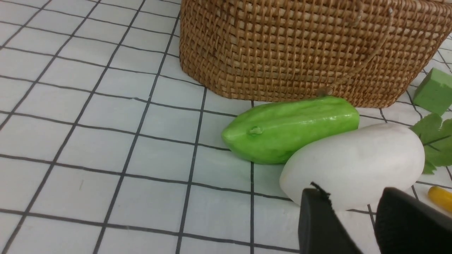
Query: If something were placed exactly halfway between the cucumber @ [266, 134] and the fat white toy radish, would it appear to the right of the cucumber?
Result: yes
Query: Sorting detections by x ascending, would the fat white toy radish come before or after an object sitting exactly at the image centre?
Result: after
